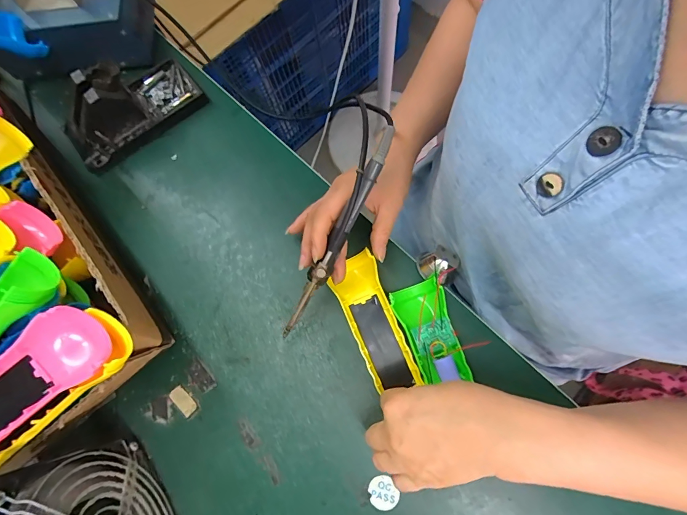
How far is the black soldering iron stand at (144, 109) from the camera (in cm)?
39.0
